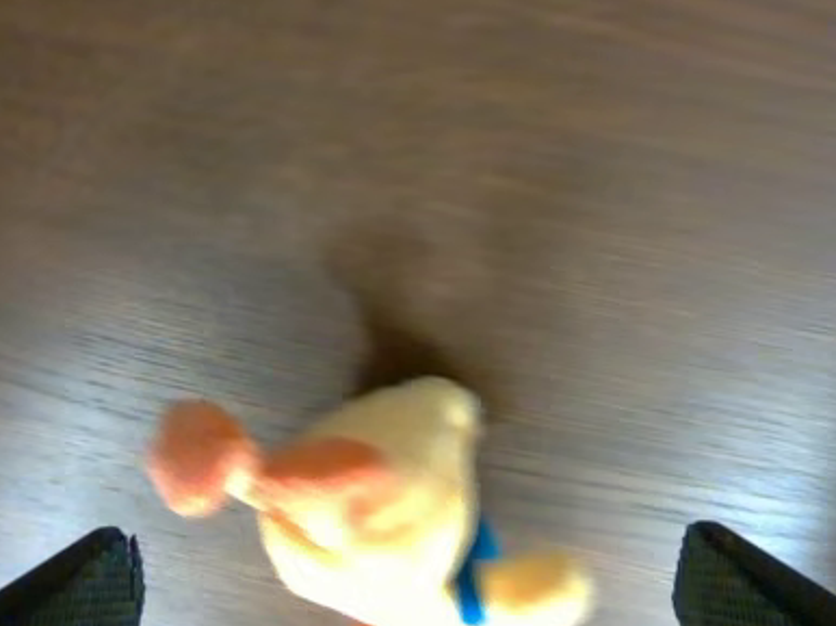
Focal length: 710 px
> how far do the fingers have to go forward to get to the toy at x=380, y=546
That'd be 8.0 cm.
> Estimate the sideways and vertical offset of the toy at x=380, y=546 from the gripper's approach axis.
The gripper should go 0.9 cm left and 7.6 cm down.
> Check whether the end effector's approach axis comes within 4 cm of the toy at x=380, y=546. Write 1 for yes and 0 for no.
0
